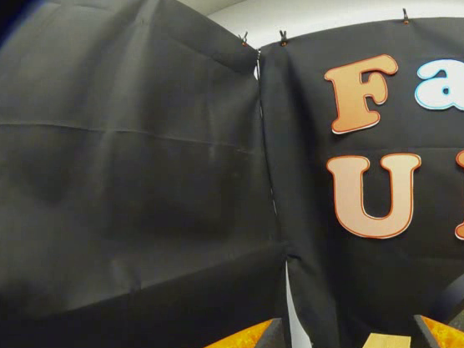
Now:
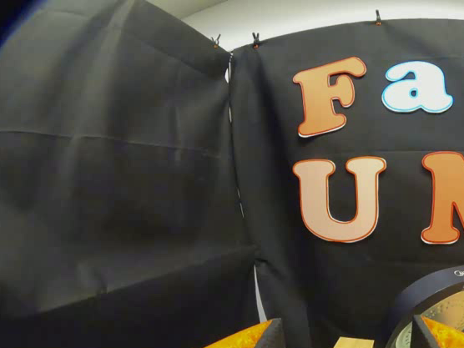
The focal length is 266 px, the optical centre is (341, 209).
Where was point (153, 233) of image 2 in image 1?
[188, 228]
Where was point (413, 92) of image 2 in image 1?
[445, 90]
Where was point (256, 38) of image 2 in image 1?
[284, 36]
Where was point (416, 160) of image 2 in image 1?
[450, 157]
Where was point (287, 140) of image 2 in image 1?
[320, 137]
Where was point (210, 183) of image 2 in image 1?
[244, 179]
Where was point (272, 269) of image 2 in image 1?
[303, 266]
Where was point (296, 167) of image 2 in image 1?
[330, 163]
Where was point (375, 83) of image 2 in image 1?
[407, 81]
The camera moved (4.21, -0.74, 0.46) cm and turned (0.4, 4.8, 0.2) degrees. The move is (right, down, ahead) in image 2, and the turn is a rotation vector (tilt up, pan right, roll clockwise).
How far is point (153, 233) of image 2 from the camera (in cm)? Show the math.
In image 1: (188, 228)
Lens distortion: too large to triangulate
Depth ≈ 55.7 cm
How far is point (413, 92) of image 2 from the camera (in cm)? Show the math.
In image 1: (445, 90)
Lens distortion: too large to triangulate
Depth ≈ 77.5 cm
